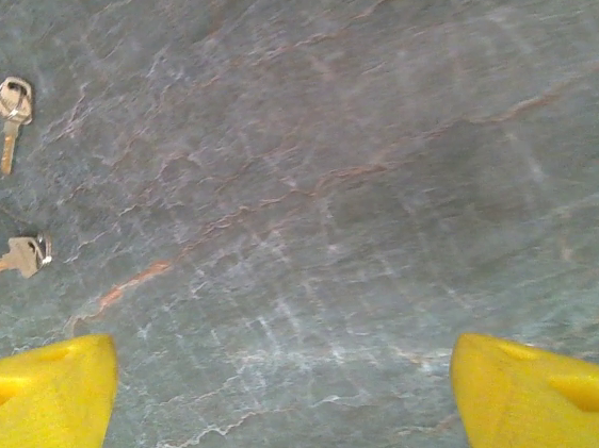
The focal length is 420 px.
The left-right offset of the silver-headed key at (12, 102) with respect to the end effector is 6 in to the left.
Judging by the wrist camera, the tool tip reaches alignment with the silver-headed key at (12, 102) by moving up.
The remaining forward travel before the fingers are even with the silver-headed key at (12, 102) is 6 in.
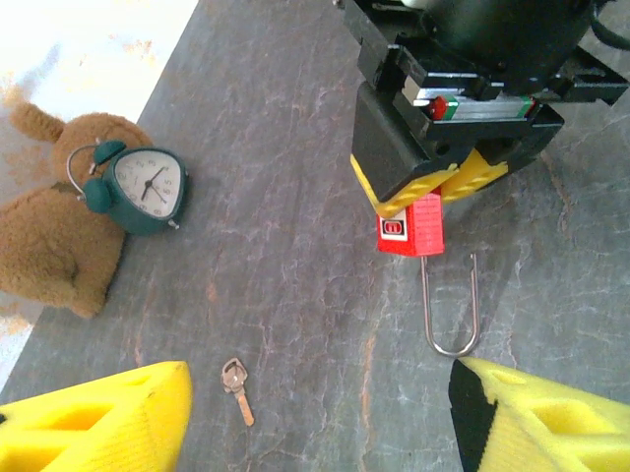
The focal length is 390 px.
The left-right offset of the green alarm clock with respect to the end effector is 7 in to the left.
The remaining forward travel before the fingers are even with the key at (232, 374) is 6 in.
